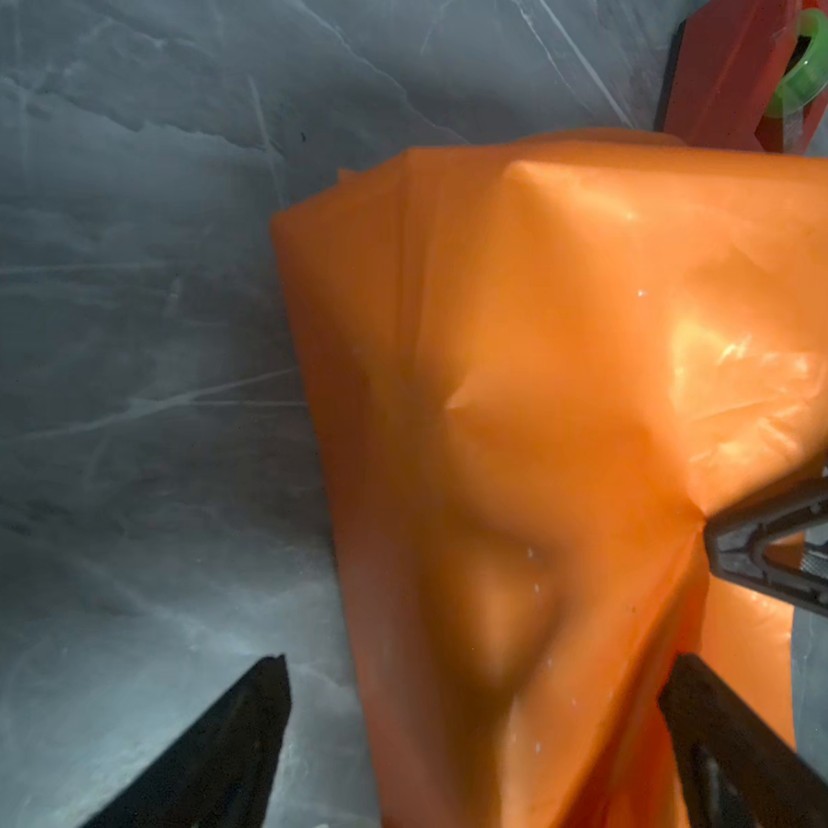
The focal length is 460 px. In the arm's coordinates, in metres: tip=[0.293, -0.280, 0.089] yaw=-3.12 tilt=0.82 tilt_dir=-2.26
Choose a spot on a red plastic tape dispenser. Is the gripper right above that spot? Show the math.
Red plastic tape dispenser: pixel (736, 71)
Spot straight below the gripper: (459, 674)
Gap right in the picture ≈ 0.175 m
Gap up in the picture ≈ 0.233 m
Picture right, in the arm's axes = (cos(yaw), sin(yaw)) = (cos(-3.12), sin(-3.12)) = (-1.000, -0.022)
Picture up, in the arm's axes = (-sin(yaw), cos(yaw)) = (0.022, -1.000)
Move = gap right · picture right + gap up · picture up = 0.175 · (-1.000, -0.022) + 0.233 · (0.022, -1.000) = (-0.170, -0.237) m
Goal = tip + move = (0.293, -0.280) + (-0.170, -0.237) = (0.123, -0.517) m
Length of the move = √((-0.170)² + (-0.237)²) = 0.292 m
Lined up (within 0.02 m)? 0.292 ≥ 0.02, so no
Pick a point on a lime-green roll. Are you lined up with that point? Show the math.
Lime-green roll: pixel (812, 54)
Spot straight below the gripper: (459, 674)
Gap right in the picture ≈ 0.194 m
Gap up in the picture ≈ 0.232 m
Picture right, in the arm's axes = (cos(yaw), sin(yaw)) = (cos(-3.12), sin(-3.12)) = (-1.000, -0.022)
Picture up, in the arm's axes = (-sin(yaw), cos(yaw)) = (0.022, -1.000)
Move = gap right · picture right + gap up · picture up = 0.194 · (-1.000, -0.022) + 0.232 · (0.022, -1.000) = (-0.189, -0.236) m
Goal = tip + move = (0.293, -0.280) + (-0.189, -0.236) = (0.104, -0.516) m
Length of the move = √((-0.189)² + (-0.236)²) = 0.302 m
Lined up (within 0.02 m)? 0.302 ≥ 0.02, so no
